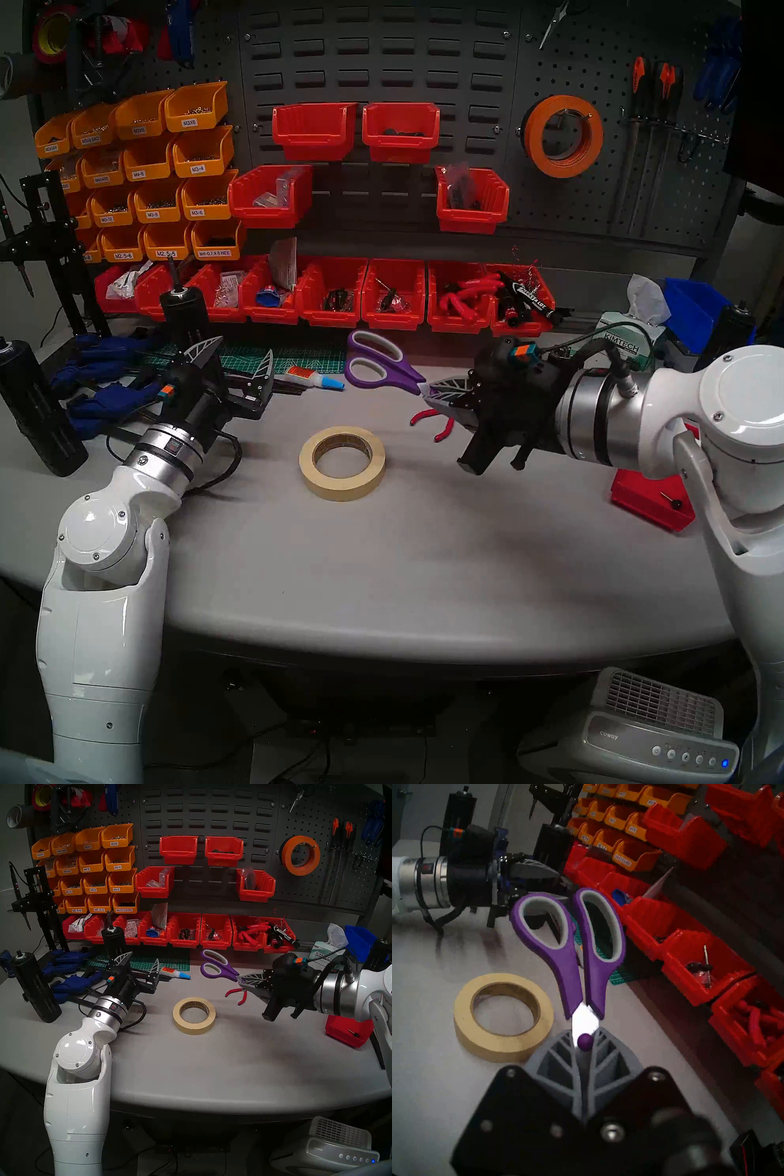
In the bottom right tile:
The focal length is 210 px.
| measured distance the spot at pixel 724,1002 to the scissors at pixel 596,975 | 22.4 cm |
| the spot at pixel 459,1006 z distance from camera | 21.1 cm |
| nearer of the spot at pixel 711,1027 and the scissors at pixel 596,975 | the scissors at pixel 596,975 |
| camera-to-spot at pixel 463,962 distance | 29.0 cm |
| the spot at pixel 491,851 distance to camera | 24.8 cm |
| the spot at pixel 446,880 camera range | 23.8 cm |
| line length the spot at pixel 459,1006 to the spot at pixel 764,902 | 52.4 cm |
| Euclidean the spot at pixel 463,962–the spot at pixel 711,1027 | 51.8 cm |
